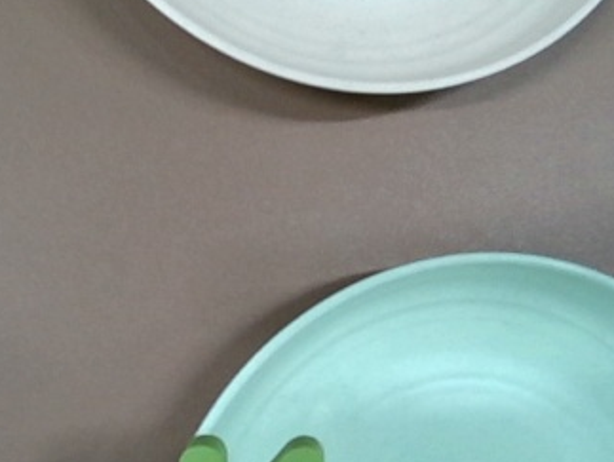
Question: If you stretched a string from pixel x=35, y=200 straight to pixel x=441, y=362, how long would it be?
A) 0.135 metres
B) 0.273 metres
Answer: A

Question: what's the real distance pixel x=115, y=383 to pixel x=76, y=267
A) 0.037 metres
B) 0.017 metres
C) 0.008 metres
Answer: A

Question: Does the gap between the lens and pixel x=599, y=404 exceed 0.4 metres?
A) Yes
B) No
Answer: B

Question: Pixel x=217, y=388 — depth?
A) 0.120 metres
B) 0.227 metres
C) 0.432 metres
Answer: B

Question: Range to pixel x=115, y=383?
A) 0.338 metres
B) 0.223 metres
C) 0.513 metres
Answer: B

Question: What is the Euclidean distance between pixel x=217, y=388 and pixel x=599, y=404?
A) 0.124 metres
B) 0.260 metres
Answer: A

